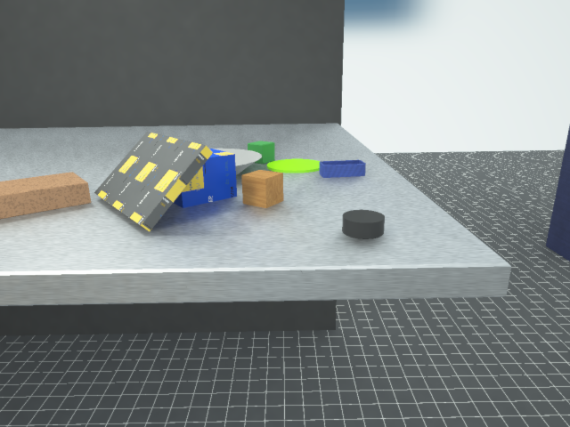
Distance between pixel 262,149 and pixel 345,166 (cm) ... 16.1
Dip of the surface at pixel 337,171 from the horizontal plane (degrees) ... 90
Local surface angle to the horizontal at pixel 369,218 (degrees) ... 1
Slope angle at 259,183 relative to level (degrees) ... 90
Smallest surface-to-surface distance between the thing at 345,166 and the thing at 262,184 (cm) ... 12.8
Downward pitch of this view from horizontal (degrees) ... 18
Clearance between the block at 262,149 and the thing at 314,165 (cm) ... 1.1
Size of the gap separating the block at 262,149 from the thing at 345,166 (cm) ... 11.7
